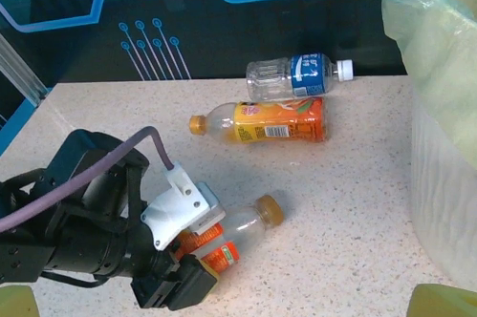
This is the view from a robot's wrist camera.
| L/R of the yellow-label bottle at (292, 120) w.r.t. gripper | Right |
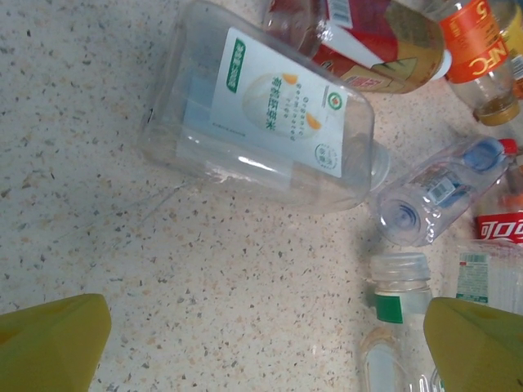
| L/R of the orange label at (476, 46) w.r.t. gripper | Right |
